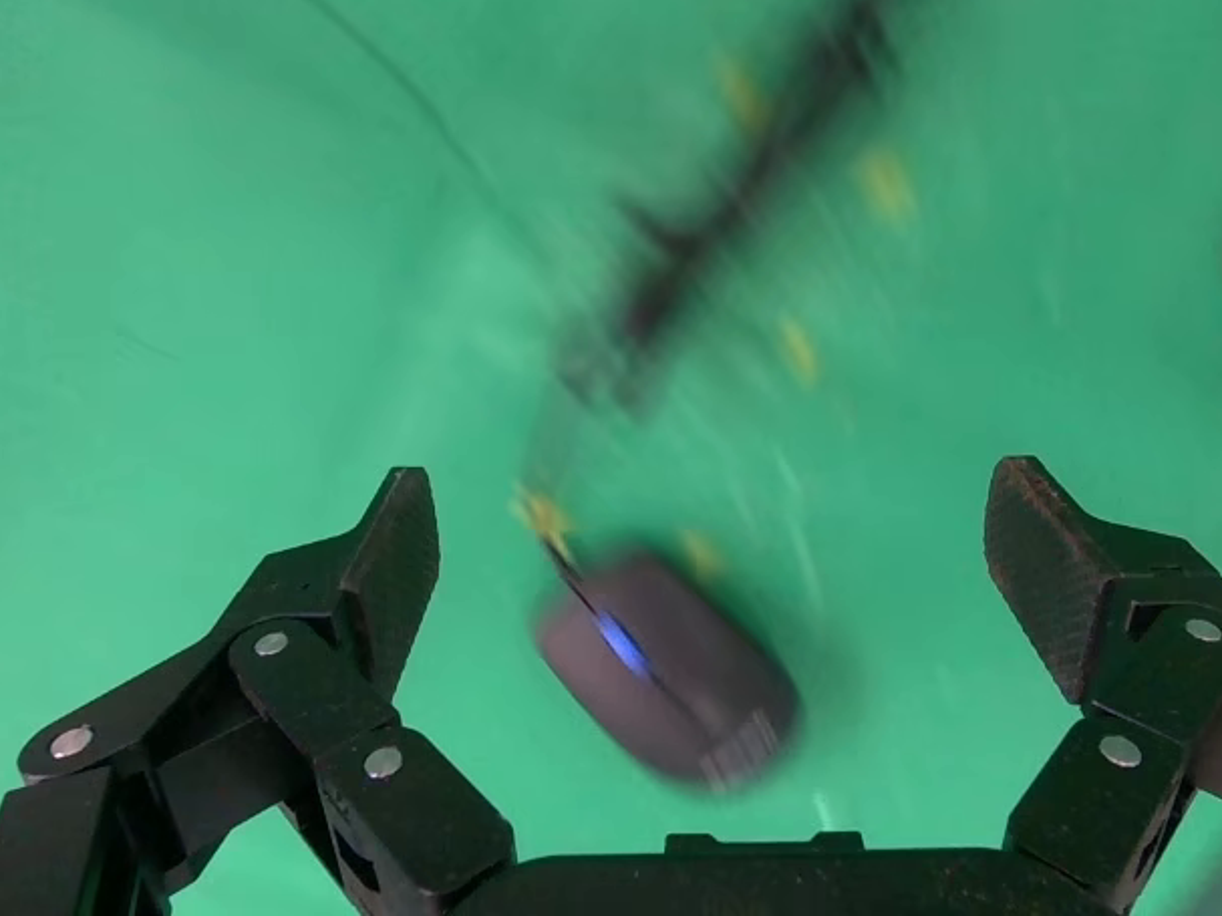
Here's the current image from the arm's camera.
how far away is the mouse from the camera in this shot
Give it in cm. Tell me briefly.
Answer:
Estimated at 31.9 cm.
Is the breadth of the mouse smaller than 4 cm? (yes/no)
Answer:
No.
